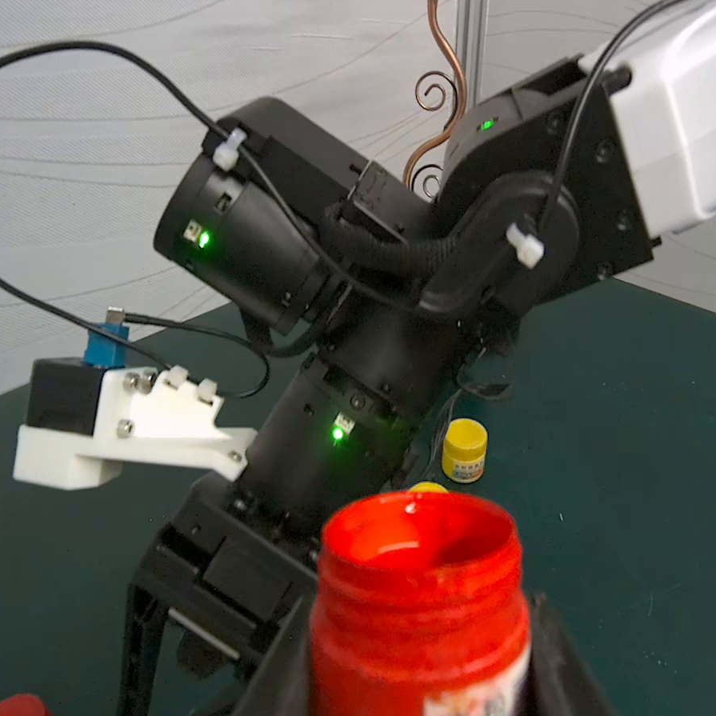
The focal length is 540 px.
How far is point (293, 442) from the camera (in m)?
0.188
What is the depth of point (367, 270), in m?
0.187
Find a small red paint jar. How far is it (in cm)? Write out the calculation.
Location: (419, 618)
Edge pixels: (311, 658), (528, 658)
Apparent span = 528 - 311 = 217 px
Real span ~ 2.9 cm
Depth = focal length * real span / apparent span = 540 * 2.9 / 217 = 7.2 cm
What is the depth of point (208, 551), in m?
0.171
